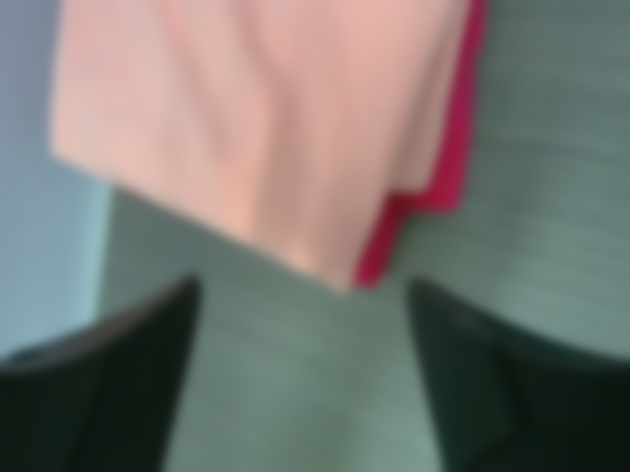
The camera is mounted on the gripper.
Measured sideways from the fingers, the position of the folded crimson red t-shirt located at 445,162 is 7.3 cm right.
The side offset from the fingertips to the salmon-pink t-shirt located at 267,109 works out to 2.0 cm left.
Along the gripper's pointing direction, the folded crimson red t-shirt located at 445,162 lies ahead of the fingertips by 8.1 cm.
